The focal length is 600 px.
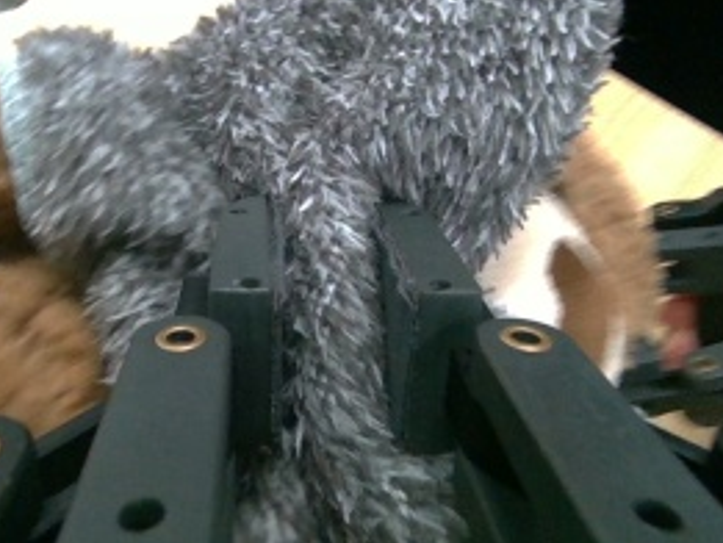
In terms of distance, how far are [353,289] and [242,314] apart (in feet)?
0.07

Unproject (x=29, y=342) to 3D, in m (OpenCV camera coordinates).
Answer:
(-0.059, 0.013, 0.100)

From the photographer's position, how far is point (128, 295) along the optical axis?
9.9cm

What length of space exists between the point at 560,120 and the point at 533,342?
47 mm

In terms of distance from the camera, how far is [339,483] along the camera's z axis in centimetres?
8.3

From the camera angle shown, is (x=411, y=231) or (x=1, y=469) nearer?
(x=1, y=469)

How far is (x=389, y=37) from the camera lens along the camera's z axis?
0.11 meters

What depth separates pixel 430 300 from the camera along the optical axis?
83mm

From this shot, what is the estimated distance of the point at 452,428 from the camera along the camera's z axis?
86 mm

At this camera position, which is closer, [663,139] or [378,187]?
[378,187]

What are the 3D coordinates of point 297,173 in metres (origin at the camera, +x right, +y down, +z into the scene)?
(-0.011, -0.017, 0.104)

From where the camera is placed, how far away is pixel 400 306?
8.9 centimetres

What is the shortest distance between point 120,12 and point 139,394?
12.31 inches

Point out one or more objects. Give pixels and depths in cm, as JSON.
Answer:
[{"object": "fuzzy grey cloth", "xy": [416, 103], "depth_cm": 10.5}]

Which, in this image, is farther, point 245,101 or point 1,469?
point 245,101

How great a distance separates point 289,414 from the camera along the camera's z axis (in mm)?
89

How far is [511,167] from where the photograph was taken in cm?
10.9

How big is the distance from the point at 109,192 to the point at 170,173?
0.01 metres
